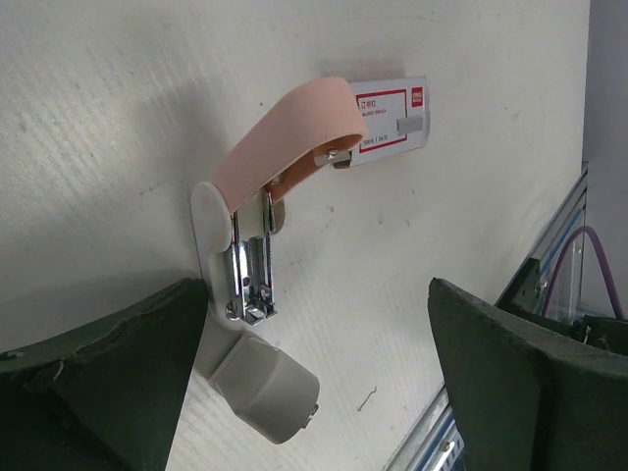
Depth order question: does the point at (541, 151) come after the point at (129, 160) going away from the camera? Answer yes or no.
yes
Depth-wise, the point at (479, 255) or the point at (601, 294): which comes first? Reply in plain English.
The point at (479, 255) is nearer.
From this vantage point, how far off is the point at (132, 145)? Roughly is fine. Reply in plain English.
13 centimetres.
Calculate the distance from the point at (132, 145) to the point at (601, 294). Roughly is fine. Reply in plain English.
Approximately 76 centimetres.
Which object, the point at (92, 170) or the point at (446, 156), has more distance to the camera? Reply in plain English.
the point at (446, 156)
